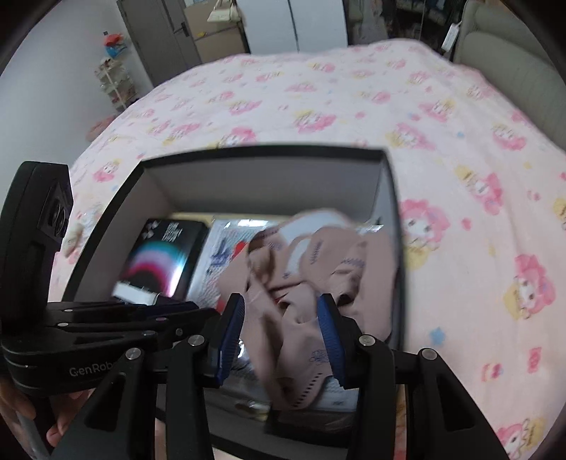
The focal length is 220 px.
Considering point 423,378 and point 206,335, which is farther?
point 206,335

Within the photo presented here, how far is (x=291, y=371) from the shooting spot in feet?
0.407

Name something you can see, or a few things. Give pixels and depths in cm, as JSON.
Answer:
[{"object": "pink cartoon-print bedsheet", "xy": [354, 106], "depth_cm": 38.6}]

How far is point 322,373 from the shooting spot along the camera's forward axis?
12.3 centimetres

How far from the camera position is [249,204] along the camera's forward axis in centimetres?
26.3

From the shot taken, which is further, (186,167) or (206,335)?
(186,167)

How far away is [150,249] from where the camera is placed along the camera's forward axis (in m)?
0.236

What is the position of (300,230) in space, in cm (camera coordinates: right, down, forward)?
(1.9, -1.1, 20.4)

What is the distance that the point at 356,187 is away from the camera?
0.681 ft

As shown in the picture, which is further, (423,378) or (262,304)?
(262,304)

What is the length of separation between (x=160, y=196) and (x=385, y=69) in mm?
764

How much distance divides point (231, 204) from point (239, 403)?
224 mm

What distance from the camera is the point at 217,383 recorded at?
2.51 inches

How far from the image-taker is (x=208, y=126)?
444mm

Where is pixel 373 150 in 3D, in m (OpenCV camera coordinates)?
(0.084, -0.081, 0.170)

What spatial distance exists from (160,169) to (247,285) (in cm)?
19.7

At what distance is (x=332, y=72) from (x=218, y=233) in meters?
0.675

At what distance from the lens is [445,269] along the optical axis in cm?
18.1
